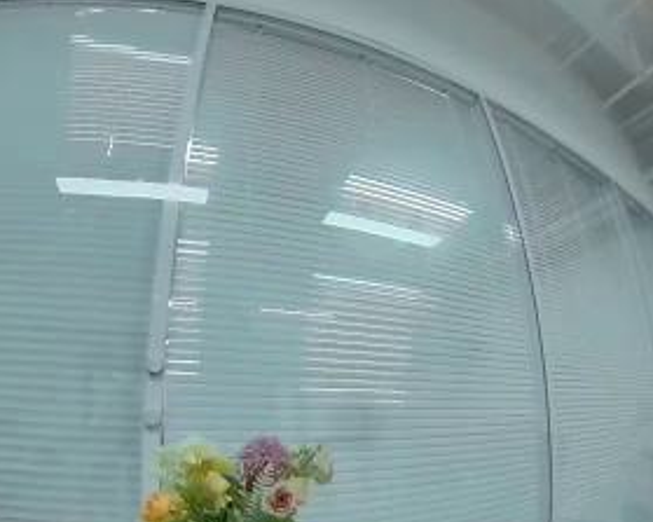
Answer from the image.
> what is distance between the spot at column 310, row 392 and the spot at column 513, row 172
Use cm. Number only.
114
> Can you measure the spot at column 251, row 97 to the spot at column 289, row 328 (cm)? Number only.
64
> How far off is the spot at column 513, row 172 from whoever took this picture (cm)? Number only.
131
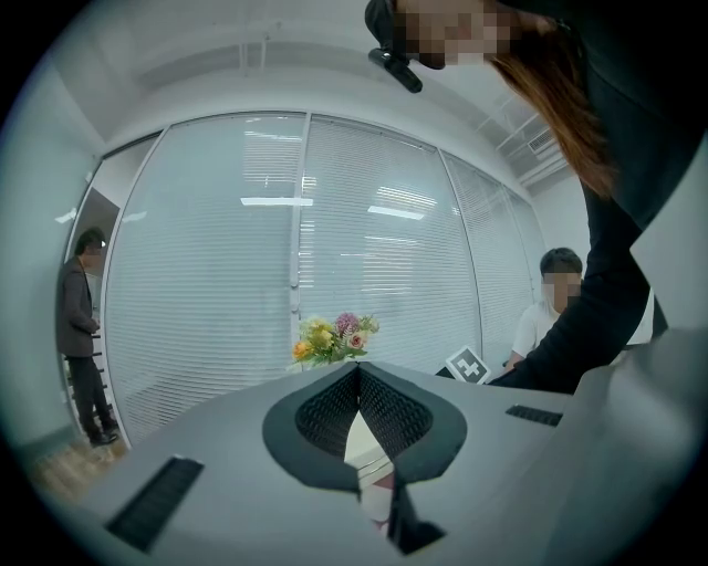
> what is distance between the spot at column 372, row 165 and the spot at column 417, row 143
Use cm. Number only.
57
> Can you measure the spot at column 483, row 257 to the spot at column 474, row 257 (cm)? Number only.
12
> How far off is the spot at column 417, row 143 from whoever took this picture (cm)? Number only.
103
